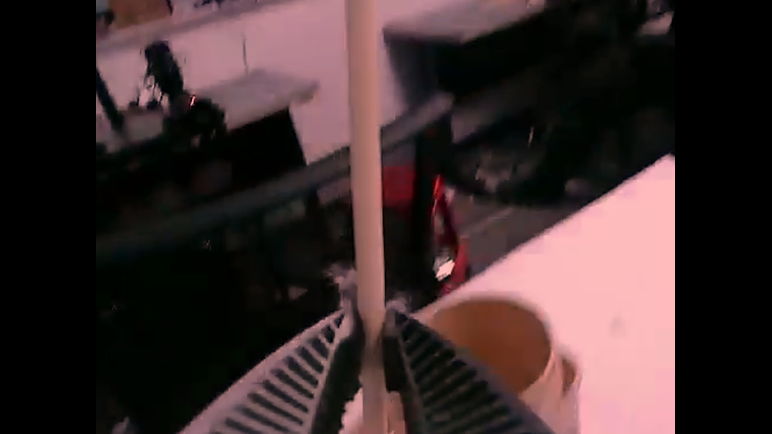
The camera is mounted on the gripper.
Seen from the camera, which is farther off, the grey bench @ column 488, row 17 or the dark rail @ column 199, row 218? The grey bench.
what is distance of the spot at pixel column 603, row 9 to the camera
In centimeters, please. 187cm.
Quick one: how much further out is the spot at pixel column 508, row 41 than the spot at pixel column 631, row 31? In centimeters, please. 67cm.
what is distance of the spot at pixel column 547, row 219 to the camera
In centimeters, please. 203cm.
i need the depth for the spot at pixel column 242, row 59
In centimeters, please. 200cm.
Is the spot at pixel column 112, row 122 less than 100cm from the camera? No.
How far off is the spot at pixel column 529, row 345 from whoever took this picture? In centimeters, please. 28cm.
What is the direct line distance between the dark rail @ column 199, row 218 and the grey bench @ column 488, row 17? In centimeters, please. 184cm.
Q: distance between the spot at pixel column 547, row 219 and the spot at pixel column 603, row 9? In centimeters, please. 78cm.
